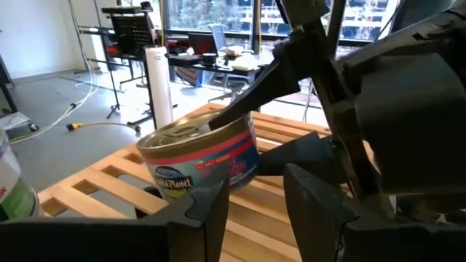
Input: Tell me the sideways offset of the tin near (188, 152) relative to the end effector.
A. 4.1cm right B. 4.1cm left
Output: B
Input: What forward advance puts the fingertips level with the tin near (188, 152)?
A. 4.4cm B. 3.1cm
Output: A
